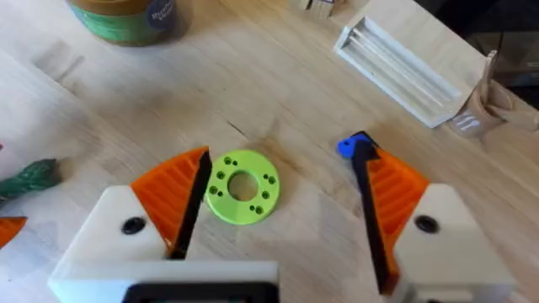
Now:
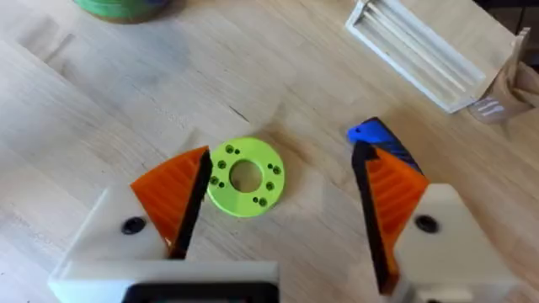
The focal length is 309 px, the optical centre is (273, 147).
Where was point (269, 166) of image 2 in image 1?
[265, 176]
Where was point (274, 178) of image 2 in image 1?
[270, 188]
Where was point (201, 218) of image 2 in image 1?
[201, 224]
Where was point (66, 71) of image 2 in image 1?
[76, 90]
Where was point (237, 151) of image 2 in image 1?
[235, 163]
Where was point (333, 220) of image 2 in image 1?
[325, 228]
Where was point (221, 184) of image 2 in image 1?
[220, 193]
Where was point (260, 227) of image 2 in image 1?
[257, 234]
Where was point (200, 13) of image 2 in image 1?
[201, 38]
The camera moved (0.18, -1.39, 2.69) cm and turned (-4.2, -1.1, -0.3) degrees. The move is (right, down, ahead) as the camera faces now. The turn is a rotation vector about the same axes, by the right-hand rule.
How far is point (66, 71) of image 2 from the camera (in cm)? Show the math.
Same point in image 1: (76, 90)
Lens distortion: small
Without the rotation = (76, 90) rotated by (4.2, 1.1, 0.3) degrees = (81, 66)
Shift in x = 81 − 66 = 15 px
Pixels from centre = 81 − 273 = -192 px
Depth = (focal length × move right − pixels from centre × move ahead) ÷ shift = (309 × 0.18 − (-192) × 2.69) ÷ 15 = (55.62 − (-516.48)) ÷ 15 = 572.1 ÷ 15 = 38.1 cm
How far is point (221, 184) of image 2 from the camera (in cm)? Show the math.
Same point in image 1: (220, 193)
Lens distortion: small
Without the rotation = (220, 193) rotated by (4.2, 1.1, 0.3) degrees = (226, 170)
Shift in y = 170 − 184 = -14 px
Pixels from centre = 170 − 147 = 23 px
Depth = (focal length × move down − pixels from centre × move ahead) ÷ shift = (309 × (-1.39) − 23 × 2.69) ÷ (-14) = (-429.51 − 61.87) ÷ (-14) = -491.38 ÷ (-14) = 35.1 cm
